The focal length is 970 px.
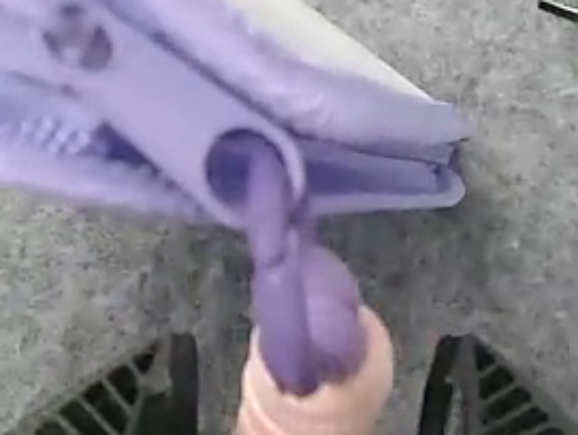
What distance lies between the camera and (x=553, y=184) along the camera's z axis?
10.42 inches

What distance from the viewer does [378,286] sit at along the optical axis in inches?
10.05

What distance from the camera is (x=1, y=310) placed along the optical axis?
0.855 ft

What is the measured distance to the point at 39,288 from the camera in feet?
0.860

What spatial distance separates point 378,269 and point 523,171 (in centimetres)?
4.9

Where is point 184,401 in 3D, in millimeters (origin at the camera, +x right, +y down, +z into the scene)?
(-14, 24, 126)

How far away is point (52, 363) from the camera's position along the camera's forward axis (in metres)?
0.254

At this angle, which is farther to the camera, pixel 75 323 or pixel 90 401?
pixel 75 323

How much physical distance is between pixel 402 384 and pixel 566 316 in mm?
45

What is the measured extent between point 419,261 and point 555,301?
1.40 inches

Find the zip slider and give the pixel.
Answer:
(216, 133)

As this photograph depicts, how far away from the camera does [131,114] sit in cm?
11.1

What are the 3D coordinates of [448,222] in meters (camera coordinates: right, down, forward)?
(0.043, 0.001, 0.261)

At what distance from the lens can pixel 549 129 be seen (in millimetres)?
271

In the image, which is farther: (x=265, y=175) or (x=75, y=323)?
(x=75, y=323)

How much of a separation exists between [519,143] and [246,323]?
0.297 ft

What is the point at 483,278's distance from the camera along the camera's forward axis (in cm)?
25.5
